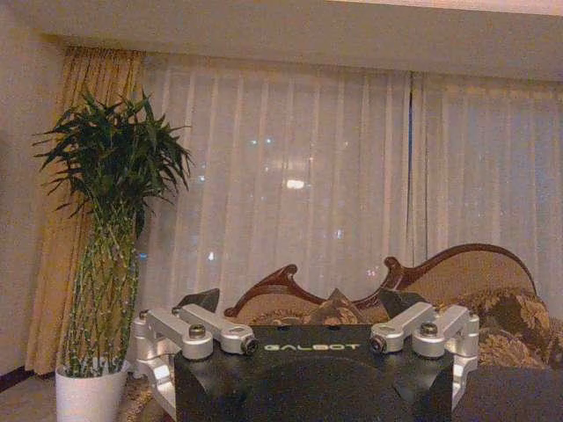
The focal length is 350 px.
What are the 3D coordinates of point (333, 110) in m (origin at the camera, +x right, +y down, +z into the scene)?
(0.394, -0.813, 2.674)

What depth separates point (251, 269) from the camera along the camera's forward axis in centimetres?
256.0

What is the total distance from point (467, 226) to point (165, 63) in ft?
8.659

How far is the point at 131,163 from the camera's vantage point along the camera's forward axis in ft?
5.824

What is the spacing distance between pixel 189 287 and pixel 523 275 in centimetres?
212.6

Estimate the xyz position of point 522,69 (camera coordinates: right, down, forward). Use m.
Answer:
(1.663, -1.011, 2.383)

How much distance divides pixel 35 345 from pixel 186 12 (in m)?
2.352

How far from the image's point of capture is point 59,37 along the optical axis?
95.81 inches

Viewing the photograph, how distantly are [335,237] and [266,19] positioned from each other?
150.8cm

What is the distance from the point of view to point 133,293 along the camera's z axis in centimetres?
189.5

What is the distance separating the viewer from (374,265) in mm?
2576

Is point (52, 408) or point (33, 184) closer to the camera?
point (52, 408)

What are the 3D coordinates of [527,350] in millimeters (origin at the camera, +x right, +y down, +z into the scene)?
(1064, 586, 1498)

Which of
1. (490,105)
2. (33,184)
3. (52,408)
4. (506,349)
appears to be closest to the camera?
(506,349)

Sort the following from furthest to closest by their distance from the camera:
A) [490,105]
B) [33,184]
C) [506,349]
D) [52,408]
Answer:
[490,105]
[33,184]
[52,408]
[506,349]

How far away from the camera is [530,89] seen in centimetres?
275.6

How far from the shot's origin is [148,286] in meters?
2.530

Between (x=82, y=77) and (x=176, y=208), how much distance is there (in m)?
1.171

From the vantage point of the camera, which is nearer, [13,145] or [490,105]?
[13,145]

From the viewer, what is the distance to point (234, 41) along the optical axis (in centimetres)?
228.3

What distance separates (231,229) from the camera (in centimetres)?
258.3

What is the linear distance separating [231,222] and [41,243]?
53.15 inches

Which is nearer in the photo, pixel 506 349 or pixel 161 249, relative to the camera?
pixel 506 349
